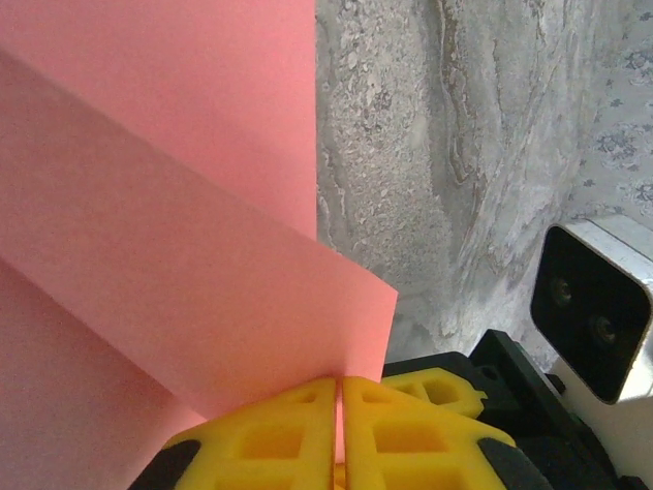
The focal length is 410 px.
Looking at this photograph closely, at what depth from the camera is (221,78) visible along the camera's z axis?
0.07 metres

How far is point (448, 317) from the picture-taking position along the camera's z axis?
0.24 m

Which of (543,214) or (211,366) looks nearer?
(211,366)

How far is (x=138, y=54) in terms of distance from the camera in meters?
0.06

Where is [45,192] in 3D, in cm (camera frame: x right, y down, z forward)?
(-3.8, -0.7, 5.5)

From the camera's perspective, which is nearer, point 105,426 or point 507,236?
point 105,426

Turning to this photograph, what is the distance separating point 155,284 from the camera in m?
0.07

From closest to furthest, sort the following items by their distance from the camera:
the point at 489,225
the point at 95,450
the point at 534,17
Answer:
1. the point at 95,450
2. the point at 534,17
3. the point at 489,225

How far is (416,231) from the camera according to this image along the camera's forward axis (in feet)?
0.55

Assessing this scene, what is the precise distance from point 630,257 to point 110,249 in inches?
4.71

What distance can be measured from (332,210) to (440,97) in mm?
69

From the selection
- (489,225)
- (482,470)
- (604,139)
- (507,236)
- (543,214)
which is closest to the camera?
(482,470)

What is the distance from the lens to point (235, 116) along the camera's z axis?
75 millimetres

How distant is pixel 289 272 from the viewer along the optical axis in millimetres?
81

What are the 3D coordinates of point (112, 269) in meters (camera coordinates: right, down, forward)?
(-0.033, 0.004, 0.062)

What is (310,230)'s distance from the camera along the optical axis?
4.18 inches

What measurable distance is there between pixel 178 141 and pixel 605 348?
11.9cm

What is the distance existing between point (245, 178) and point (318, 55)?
0.04 m

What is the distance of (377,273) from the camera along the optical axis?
0.15m

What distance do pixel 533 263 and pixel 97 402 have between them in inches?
18.30

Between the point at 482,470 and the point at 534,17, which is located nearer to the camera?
the point at 482,470

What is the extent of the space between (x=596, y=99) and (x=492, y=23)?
399mm

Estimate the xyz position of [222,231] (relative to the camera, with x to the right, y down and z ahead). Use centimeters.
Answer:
(-1.8, -0.2, 7.2)
